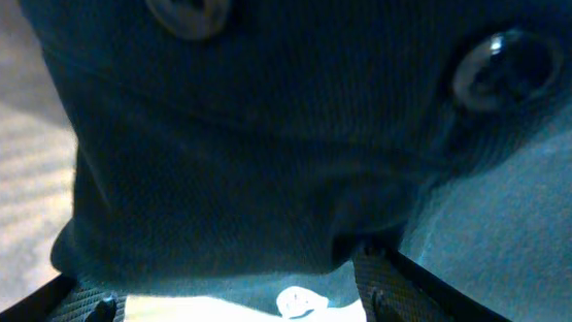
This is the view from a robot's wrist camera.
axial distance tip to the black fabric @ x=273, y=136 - 1.2 centimetres
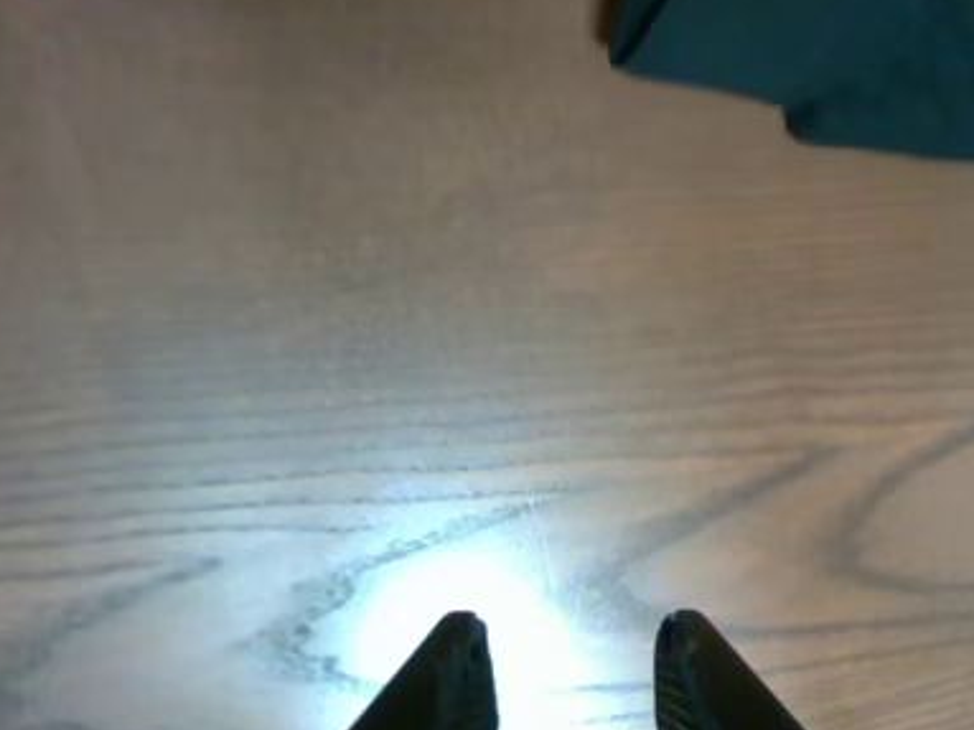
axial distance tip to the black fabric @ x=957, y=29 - 25.4 centimetres
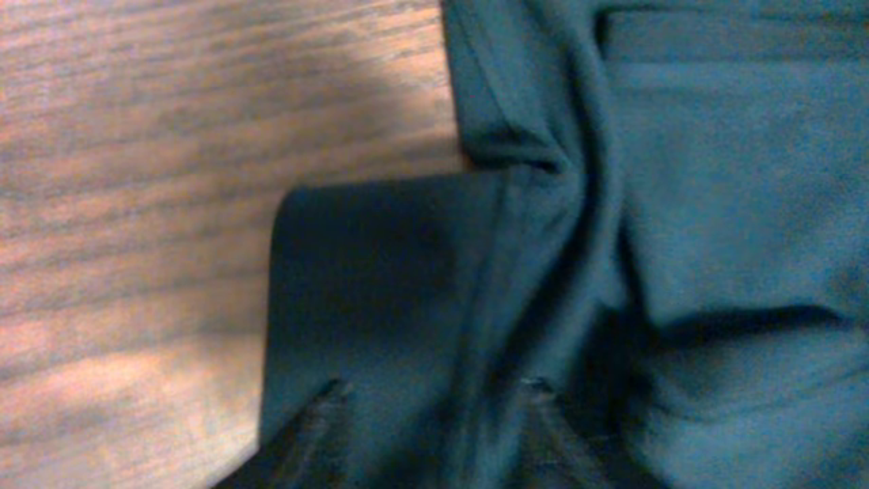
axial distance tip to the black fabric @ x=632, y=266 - 5.7 centimetres
